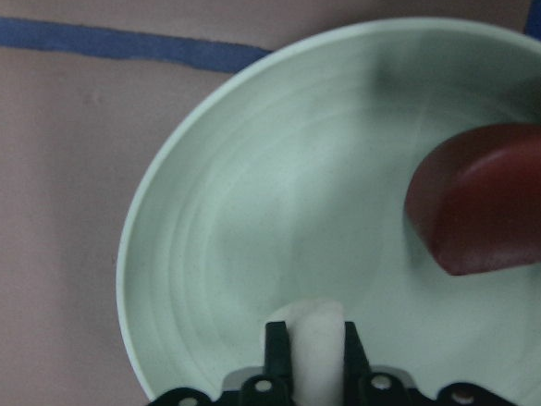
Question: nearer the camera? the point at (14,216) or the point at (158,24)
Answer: point at (158,24)

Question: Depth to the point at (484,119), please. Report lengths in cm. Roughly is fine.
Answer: 15

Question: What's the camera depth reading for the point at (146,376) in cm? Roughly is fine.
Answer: 17

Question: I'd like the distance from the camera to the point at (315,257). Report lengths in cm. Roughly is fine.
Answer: 18

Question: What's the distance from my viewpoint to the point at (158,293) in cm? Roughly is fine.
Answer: 17

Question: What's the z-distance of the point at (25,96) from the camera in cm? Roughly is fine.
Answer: 16

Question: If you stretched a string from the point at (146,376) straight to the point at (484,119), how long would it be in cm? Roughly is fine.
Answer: 16

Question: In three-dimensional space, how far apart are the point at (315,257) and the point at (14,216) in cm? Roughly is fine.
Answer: 13

